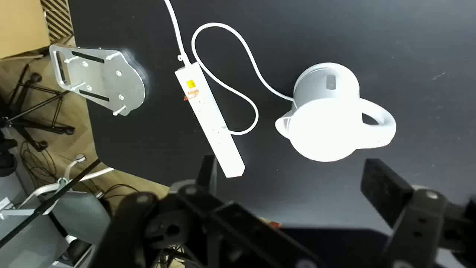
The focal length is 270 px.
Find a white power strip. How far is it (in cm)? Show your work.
Location: (210, 119)
Opposite edges: (185, 66), (237, 176)
Span in pixels = sqrt((237 - 185)^2 + (176 - 66)^2) = 122 px
Real span: about 32.9 cm
Depth = focal length * real span / span in pixels = 270 * 32.9 / 122 = 72.8 cm
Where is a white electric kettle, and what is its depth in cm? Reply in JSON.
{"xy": [323, 128], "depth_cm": 45.8}
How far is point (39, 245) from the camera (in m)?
1.85
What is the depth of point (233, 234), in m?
0.08
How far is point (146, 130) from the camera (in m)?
0.81
